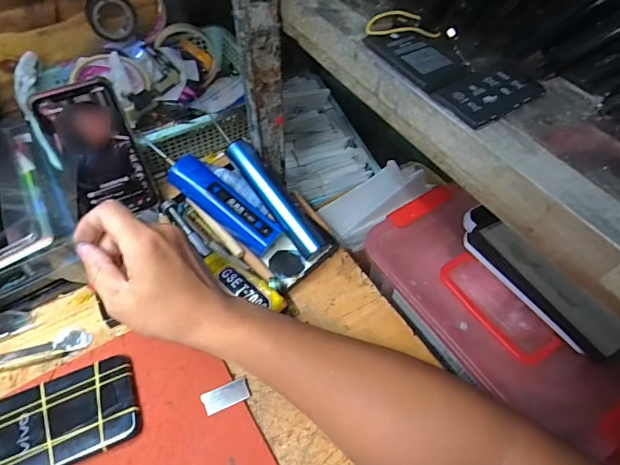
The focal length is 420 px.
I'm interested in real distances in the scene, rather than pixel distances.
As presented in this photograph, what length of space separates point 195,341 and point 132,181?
227 millimetres

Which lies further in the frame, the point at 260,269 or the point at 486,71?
the point at 260,269

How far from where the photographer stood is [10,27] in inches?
18.50

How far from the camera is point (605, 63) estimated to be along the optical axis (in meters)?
0.230

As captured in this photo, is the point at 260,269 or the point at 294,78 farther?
the point at 294,78

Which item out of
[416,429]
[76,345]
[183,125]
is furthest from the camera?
[183,125]

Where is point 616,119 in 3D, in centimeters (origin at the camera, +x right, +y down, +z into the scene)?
(17.1, -6.3, 23.3)

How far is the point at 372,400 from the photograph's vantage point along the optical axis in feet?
1.011

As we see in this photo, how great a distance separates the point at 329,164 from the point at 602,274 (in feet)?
1.616

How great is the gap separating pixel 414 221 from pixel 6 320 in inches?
17.61

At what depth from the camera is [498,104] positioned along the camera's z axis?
0.242m

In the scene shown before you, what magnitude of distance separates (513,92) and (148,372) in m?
0.363

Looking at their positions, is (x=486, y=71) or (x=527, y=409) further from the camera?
(x=527, y=409)

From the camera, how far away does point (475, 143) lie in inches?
9.24

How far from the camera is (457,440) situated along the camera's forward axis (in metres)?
0.290

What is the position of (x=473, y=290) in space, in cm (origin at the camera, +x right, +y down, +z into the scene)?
(18.0, 6.4, 46.0)

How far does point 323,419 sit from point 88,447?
0.193m

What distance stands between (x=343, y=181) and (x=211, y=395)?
0.384 metres

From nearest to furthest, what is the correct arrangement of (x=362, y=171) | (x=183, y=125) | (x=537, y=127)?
(x=537, y=127)
(x=183, y=125)
(x=362, y=171)

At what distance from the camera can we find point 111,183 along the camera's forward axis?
1.481ft

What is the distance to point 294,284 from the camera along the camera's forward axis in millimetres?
427

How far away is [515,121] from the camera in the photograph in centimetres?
23.9

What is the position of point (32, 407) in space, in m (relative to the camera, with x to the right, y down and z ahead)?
(-0.234, 0.147, 0.352)
